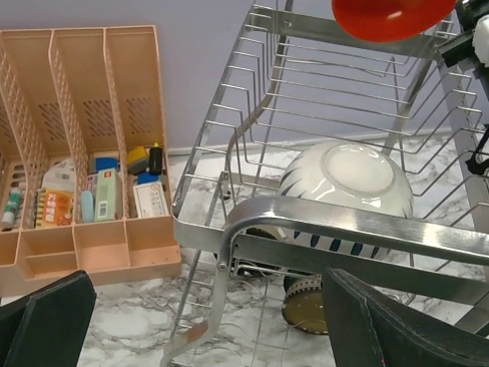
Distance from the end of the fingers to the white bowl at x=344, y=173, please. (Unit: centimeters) 17.6 centimeters.
